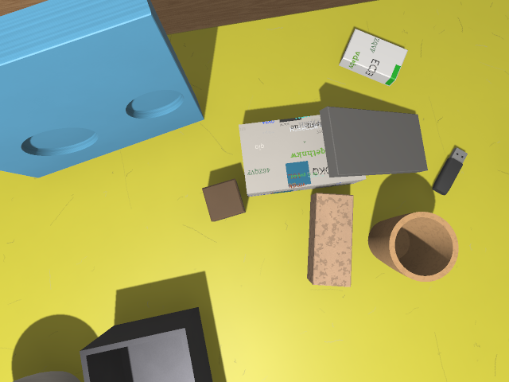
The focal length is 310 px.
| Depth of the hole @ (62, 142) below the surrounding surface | 0.7 centimeters |
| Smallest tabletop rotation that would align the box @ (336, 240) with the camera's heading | 4° |
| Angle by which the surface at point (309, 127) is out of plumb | 90° |
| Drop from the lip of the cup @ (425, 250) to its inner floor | 5.6 centimeters |
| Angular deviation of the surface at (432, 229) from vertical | 5° |
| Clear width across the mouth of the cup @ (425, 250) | 4.4 centimeters |
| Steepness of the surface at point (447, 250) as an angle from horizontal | 87° |
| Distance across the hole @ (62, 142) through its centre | 5.4 centimeters |
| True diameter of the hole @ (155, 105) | 4.5 centimeters |
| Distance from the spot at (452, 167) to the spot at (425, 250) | 8.8 centimeters |
